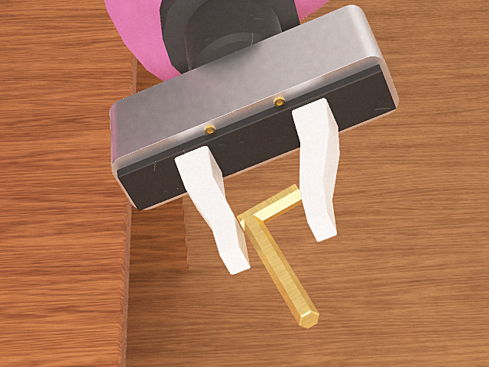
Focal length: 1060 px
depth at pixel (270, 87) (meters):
0.478
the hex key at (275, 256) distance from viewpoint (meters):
0.414
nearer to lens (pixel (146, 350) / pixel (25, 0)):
pixel (25, 0)
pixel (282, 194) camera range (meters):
0.440
